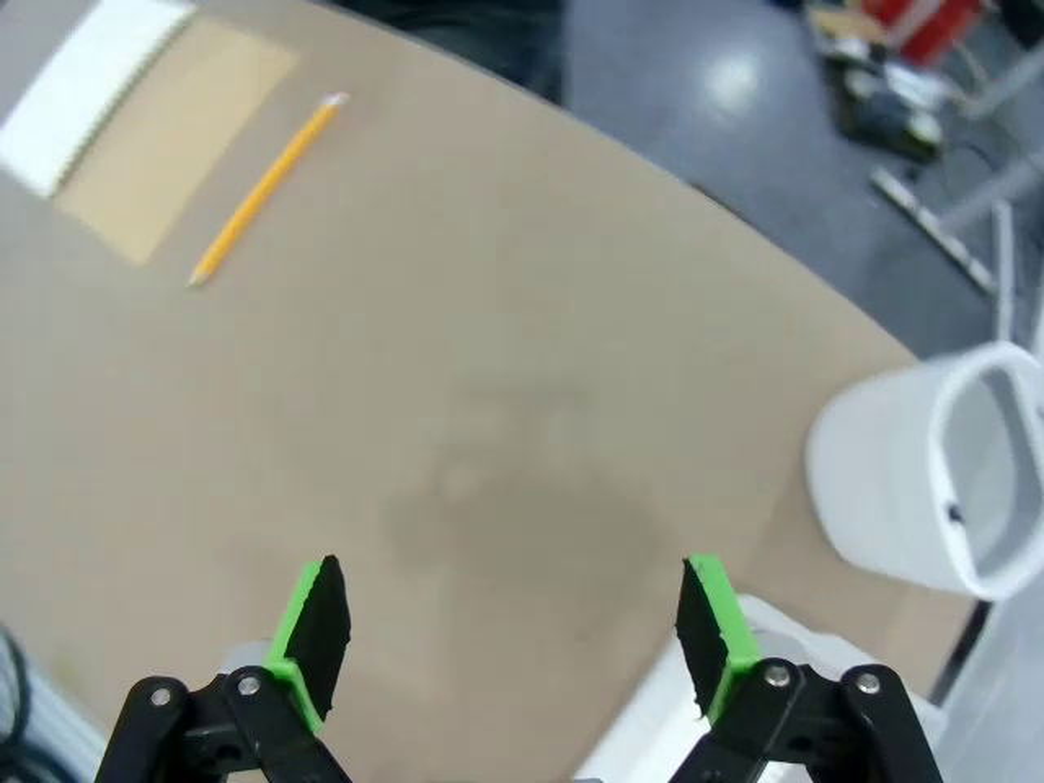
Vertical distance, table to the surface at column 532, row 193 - 0.0 inches.
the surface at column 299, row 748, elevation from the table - 11.4 inches.
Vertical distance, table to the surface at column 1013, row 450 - 3.5 inches.
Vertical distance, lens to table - 14.6 inches.
